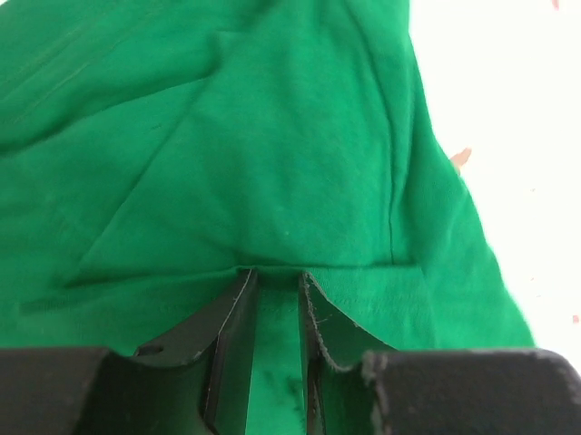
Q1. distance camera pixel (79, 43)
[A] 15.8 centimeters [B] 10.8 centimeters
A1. B

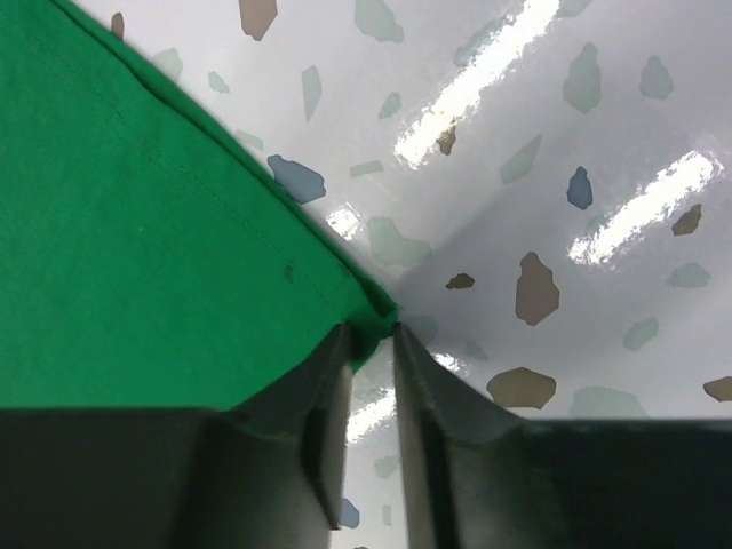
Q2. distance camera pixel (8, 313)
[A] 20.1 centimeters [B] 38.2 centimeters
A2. A

